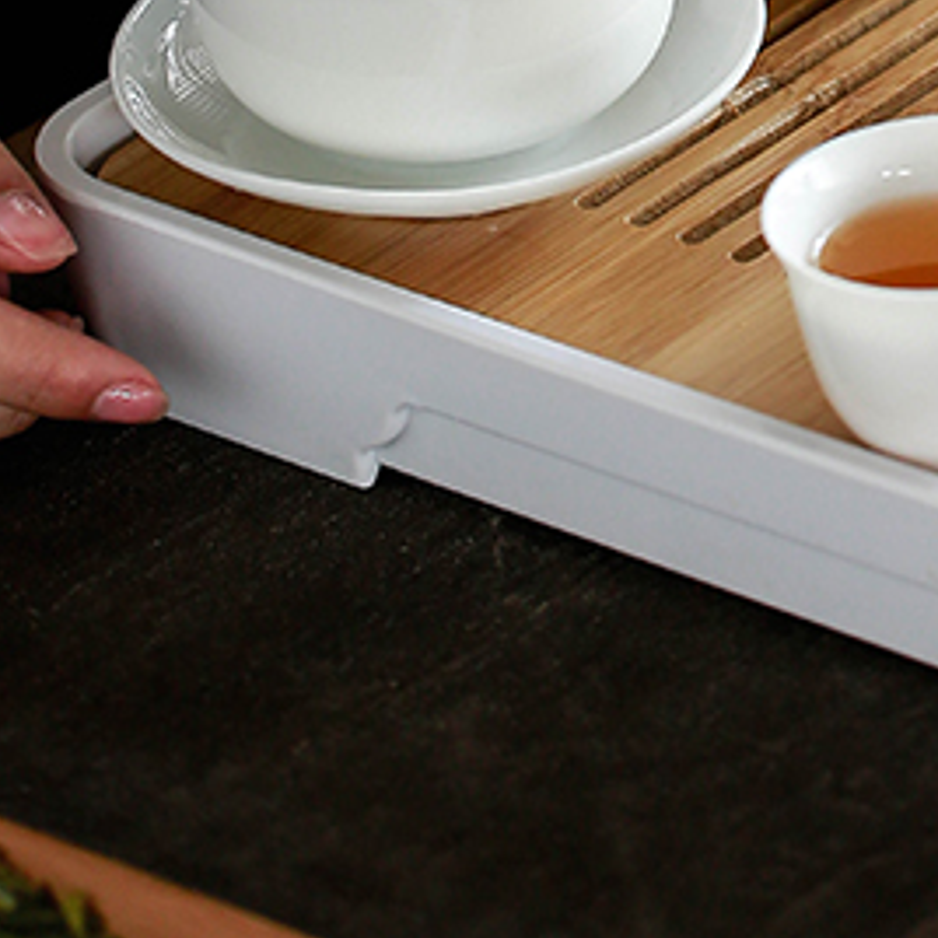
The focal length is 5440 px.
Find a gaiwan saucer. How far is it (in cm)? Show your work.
Position in the image: (432, 190)
Opposite edges: (138, 127), (747, 71)
Size in pixels = sqrt((747 - 138)^2 + (127 - 71)^2) = 612 px
Actual size: about 10.2 cm
Depth = focal length * actual size / size in pixels = 5440 * 10.2 / 612 = 90.7 cm
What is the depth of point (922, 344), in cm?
81.6
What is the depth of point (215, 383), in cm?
90.2
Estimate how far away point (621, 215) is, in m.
0.904
